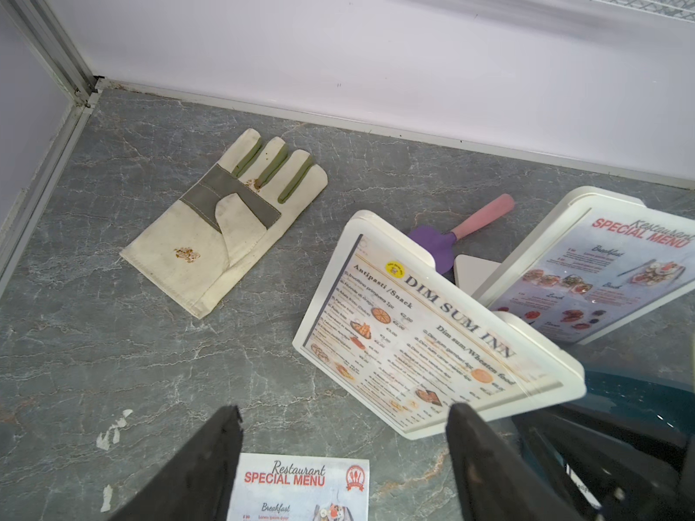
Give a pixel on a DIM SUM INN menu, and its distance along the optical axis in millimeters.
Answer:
(422, 343), 214 millimeters

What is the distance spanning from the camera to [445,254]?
0.425 m

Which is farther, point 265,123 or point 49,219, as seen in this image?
point 265,123

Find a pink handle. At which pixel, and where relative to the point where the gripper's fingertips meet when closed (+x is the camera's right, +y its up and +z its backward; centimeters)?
(460, 231), offset (16.8, 8.9, -34.0)

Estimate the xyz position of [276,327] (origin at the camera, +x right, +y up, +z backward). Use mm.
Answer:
(-86, -76, -354)

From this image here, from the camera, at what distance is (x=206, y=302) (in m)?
0.345

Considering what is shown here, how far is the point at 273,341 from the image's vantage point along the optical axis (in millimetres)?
347

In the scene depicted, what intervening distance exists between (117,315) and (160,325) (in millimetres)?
49

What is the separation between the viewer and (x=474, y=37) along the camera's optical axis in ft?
1.282

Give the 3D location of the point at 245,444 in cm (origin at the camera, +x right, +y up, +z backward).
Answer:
(-10.8, -18.2, -30.7)

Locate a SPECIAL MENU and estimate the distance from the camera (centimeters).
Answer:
[621,270], 27.7 centimeters

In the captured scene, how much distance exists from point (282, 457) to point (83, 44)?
1.961 feet

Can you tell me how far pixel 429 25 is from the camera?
38.0cm

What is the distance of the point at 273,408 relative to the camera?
32.3cm

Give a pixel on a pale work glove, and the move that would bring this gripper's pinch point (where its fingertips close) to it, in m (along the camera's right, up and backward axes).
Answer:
(225, 225), offset (-0.157, 0.092, -0.281)

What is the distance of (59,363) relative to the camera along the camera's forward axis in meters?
0.301

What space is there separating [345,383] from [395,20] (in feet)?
1.396

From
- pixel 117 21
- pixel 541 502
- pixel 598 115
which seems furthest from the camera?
pixel 598 115

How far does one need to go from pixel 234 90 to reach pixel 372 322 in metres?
0.432

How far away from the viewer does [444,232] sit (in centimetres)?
44.7

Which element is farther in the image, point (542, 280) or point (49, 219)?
point (49, 219)
